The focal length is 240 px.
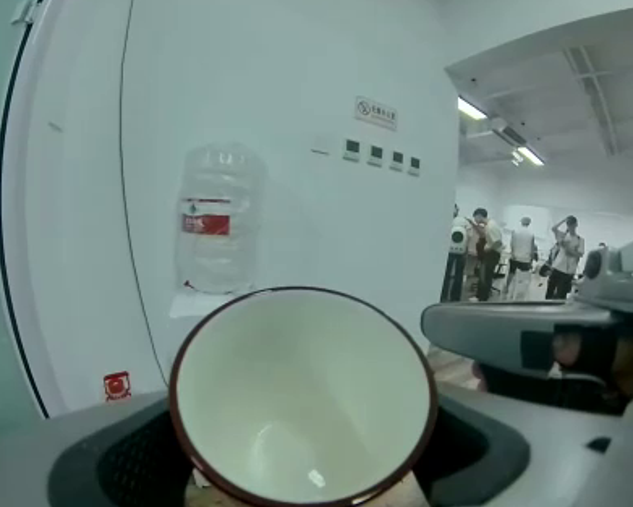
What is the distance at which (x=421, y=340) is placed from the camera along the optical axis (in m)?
1.555

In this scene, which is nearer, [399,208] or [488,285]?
[399,208]

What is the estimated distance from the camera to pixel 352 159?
1087 mm

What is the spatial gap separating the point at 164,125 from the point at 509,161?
6.536m

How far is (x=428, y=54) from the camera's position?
1181 millimetres

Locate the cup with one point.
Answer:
[305, 394]

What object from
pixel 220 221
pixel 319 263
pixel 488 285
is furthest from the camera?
pixel 488 285

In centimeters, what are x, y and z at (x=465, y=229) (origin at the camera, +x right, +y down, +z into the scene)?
(228.6, -38.5, 346.4)

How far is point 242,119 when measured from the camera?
84.7 cm

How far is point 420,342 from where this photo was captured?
1554mm

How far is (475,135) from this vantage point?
12.209ft

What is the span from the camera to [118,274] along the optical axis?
0.731 meters

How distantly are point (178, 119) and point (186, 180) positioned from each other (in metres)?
0.314

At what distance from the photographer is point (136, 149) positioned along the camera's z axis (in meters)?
0.695

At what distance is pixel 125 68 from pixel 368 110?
103.5 centimetres

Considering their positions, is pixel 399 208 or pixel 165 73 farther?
pixel 399 208

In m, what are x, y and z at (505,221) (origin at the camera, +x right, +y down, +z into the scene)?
(4.411, -0.782, 4.947)

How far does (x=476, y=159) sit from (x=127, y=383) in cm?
614.9
